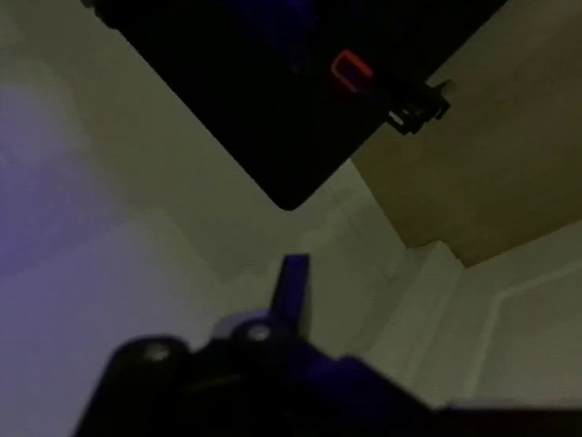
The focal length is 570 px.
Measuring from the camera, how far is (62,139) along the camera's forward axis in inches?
37.49

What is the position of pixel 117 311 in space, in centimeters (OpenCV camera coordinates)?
(-25.3, 13.8, 88.0)

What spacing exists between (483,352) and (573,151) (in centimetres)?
61.6

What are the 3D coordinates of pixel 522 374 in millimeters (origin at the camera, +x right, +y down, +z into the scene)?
(405, 273, 964)

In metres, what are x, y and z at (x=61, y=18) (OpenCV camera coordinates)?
(-0.402, -0.355, 1.064)

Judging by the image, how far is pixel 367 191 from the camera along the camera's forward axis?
1.67 meters

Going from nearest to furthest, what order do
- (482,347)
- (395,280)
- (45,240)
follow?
(45,240) → (482,347) → (395,280)

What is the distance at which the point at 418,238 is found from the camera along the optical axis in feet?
5.49

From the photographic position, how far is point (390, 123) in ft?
2.08

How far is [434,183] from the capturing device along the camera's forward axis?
1.59 meters

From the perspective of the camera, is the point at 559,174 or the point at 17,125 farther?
the point at 559,174

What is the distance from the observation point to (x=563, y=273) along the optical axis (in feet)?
3.98

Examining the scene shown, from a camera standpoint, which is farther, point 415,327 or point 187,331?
point 415,327

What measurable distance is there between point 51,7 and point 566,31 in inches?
43.59

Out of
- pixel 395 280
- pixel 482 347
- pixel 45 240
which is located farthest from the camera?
pixel 395 280

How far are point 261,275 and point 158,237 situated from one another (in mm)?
237

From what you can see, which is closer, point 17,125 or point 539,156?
point 17,125

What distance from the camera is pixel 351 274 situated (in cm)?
139.4

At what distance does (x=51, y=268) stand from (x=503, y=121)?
44.02 inches

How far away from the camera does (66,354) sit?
798 mm

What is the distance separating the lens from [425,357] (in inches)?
48.82

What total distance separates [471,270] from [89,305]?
1.07 m

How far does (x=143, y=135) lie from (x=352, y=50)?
0.57 m
